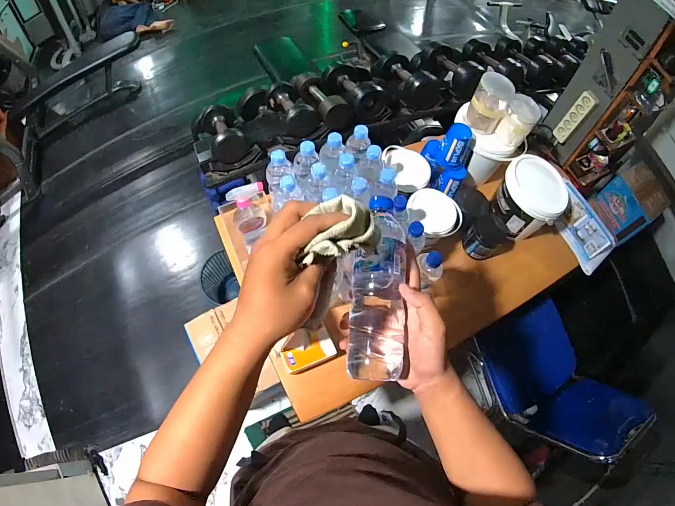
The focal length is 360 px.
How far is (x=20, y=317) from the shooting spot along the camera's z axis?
1.502m

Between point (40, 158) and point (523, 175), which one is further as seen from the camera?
point (40, 158)

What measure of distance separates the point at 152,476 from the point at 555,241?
3.882 feet

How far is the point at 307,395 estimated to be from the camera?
0.783 m

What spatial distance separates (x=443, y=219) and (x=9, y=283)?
252.7 cm

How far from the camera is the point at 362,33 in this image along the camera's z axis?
1.954 m

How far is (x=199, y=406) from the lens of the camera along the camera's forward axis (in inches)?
12.32

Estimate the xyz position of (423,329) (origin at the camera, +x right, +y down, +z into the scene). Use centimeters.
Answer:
(9.6, 8.3, 38.0)

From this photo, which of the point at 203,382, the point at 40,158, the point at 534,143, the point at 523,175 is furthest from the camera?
the point at 40,158

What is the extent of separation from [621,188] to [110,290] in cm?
257.4

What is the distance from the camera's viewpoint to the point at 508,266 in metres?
0.932

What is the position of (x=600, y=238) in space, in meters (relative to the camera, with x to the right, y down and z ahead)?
(0.837, -0.066, 0.912)

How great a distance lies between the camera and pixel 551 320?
125.3 cm

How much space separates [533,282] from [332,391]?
24.77 inches

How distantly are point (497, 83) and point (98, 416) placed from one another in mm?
2069

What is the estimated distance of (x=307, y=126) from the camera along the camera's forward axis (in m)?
0.984

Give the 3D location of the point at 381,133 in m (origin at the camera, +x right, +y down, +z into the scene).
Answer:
(0.251, -0.681, 1.944)

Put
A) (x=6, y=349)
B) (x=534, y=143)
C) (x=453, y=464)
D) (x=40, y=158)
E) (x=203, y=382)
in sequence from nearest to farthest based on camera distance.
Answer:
(x=203, y=382)
(x=453, y=464)
(x=534, y=143)
(x=6, y=349)
(x=40, y=158)

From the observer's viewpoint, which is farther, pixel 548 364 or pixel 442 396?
pixel 548 364

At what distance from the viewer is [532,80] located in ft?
3.826

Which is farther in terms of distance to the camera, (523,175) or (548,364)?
(548,364)

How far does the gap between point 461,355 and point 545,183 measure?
787 mm

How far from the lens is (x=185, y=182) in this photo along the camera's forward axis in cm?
191.0
